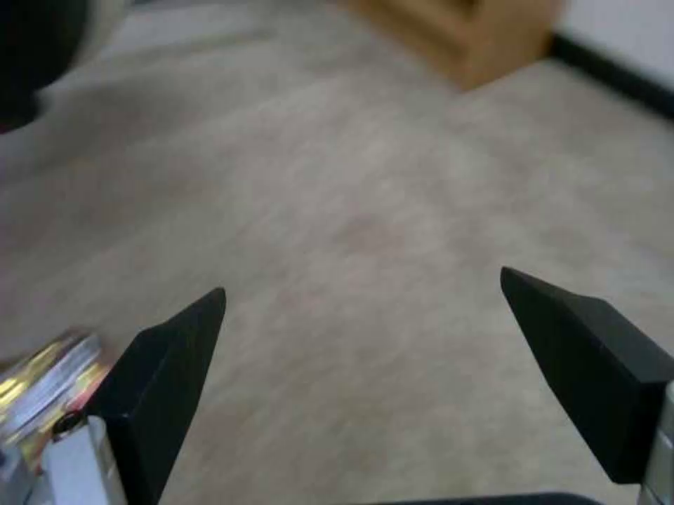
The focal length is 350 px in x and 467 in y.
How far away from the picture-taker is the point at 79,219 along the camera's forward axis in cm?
44.9

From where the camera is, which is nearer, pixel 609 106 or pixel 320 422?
pixel 320 422

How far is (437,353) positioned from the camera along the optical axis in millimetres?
373

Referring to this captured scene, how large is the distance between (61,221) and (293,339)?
0.333 metres

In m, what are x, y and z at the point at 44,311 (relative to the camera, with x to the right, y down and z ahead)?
(-0.291, 0.046, 0.346)

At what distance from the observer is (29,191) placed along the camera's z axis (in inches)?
18.65

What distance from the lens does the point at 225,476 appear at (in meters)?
0.265

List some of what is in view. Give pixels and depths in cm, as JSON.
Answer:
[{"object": "packet", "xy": [42, 379], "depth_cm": 29.9}]

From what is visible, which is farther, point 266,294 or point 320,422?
point 266,294

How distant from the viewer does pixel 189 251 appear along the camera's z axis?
1.345 ft

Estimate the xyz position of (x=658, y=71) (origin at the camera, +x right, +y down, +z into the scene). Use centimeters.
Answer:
(57.7, -24.0, 61.3)

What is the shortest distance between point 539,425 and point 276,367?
0.257 meters

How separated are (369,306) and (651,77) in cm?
64.4

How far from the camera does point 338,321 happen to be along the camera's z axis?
0.387 meters

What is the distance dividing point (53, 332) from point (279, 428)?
0.761 ft

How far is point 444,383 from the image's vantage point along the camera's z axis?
0.350 metres

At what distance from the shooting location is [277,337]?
1.190ft

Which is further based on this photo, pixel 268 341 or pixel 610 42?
pixel 610 42
